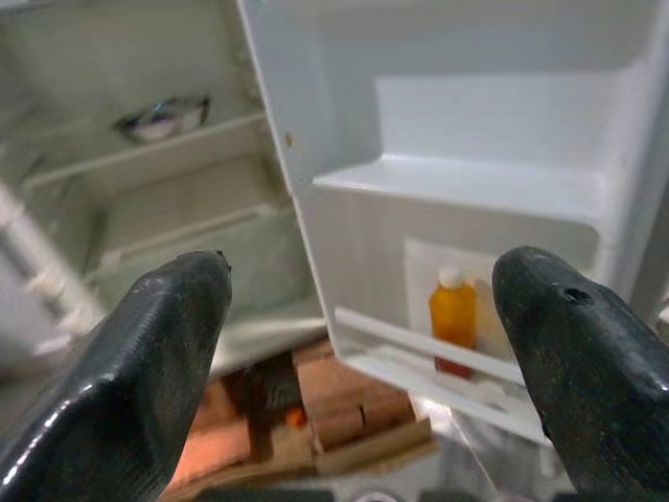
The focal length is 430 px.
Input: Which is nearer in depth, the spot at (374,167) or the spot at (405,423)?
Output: The spot at (374,167).
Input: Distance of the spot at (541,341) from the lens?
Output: 8.1 centimetres.
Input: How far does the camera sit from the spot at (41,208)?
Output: 63.0 centimetres.
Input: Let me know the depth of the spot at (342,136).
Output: 49.4 centimetres.
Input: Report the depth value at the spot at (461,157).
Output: 44.4 centimetres.
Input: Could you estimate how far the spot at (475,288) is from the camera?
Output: 53.6 centimetres.
